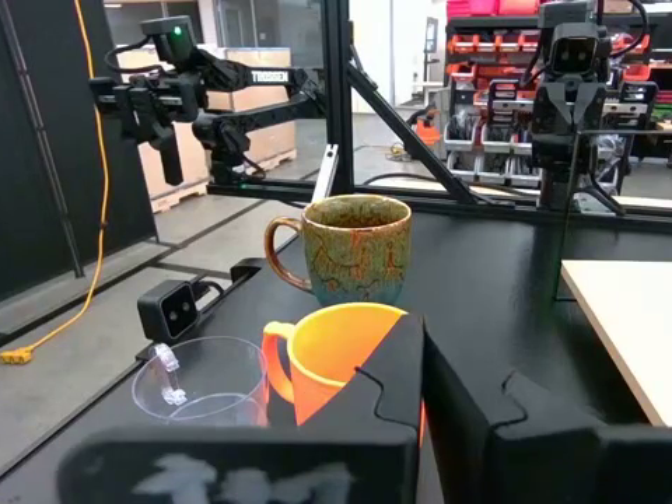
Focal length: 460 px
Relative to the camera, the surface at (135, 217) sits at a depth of 247 centimetres.
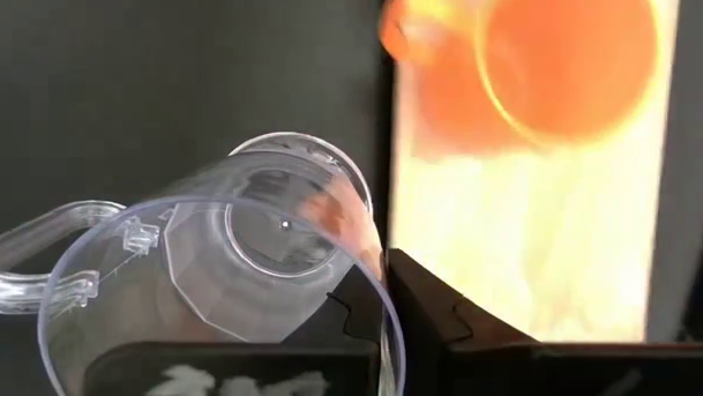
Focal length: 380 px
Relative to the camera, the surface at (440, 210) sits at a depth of 26 centimetres.
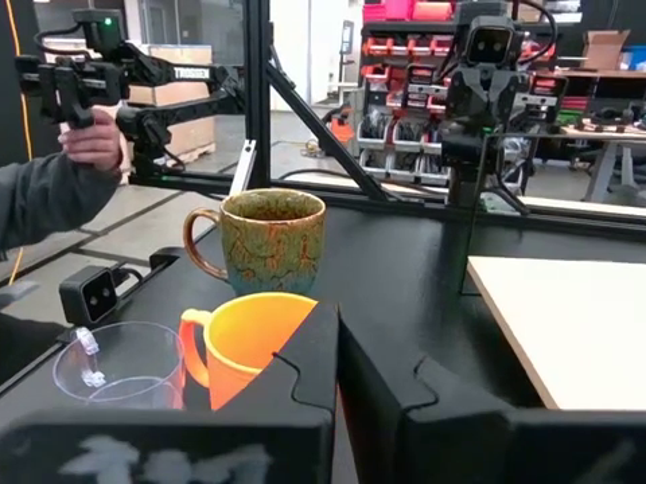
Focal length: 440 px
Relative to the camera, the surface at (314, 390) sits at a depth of 6 centimetres.
